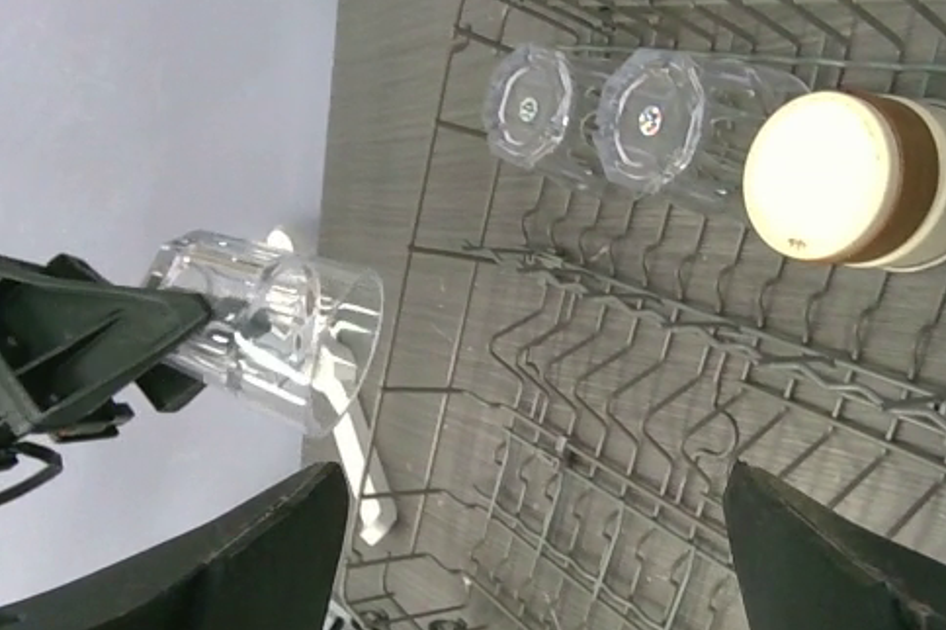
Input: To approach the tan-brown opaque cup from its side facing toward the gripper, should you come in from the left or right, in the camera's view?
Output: Left
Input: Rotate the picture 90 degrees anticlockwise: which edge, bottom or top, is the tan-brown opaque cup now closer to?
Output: Top
